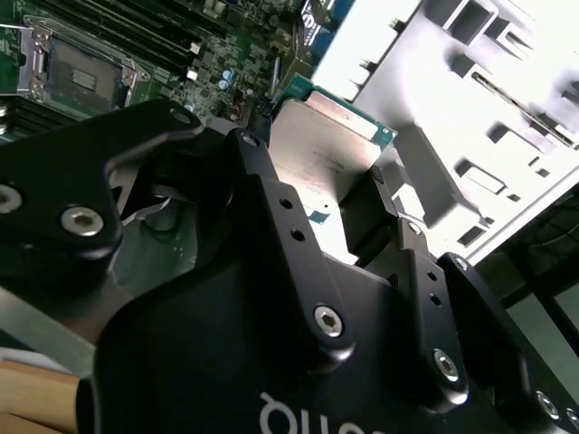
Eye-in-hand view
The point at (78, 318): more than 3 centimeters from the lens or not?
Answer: Yes
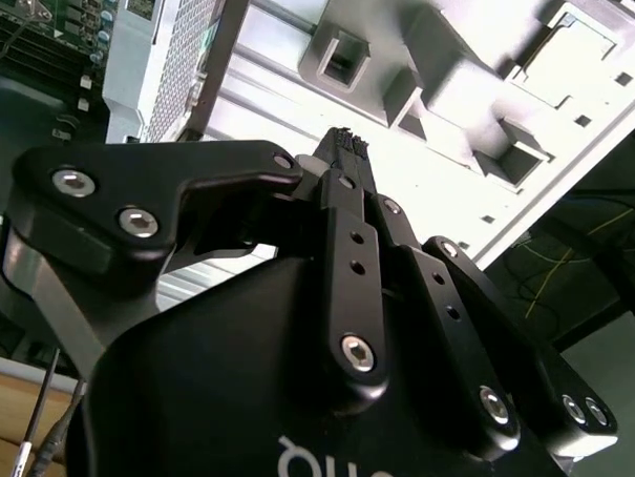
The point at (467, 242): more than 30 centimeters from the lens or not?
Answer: Yes
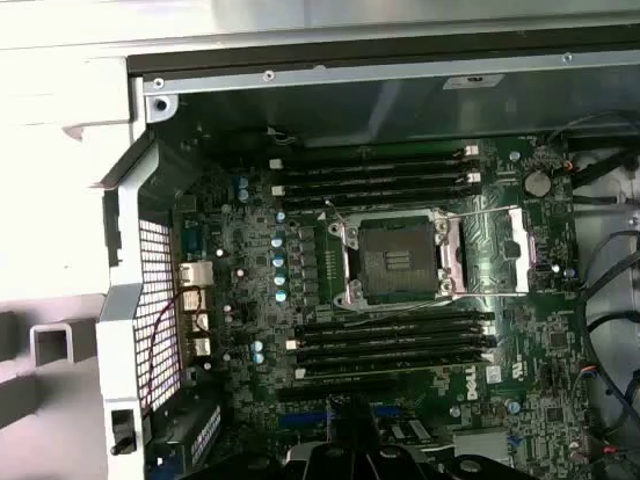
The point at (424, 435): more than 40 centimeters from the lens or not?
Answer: No
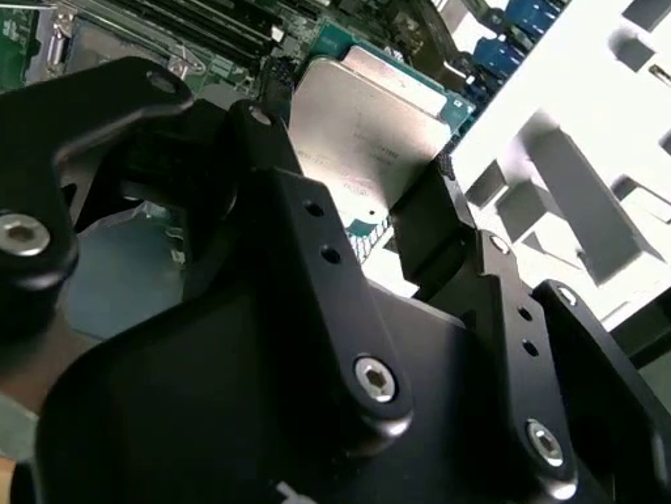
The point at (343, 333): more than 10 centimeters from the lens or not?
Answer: No
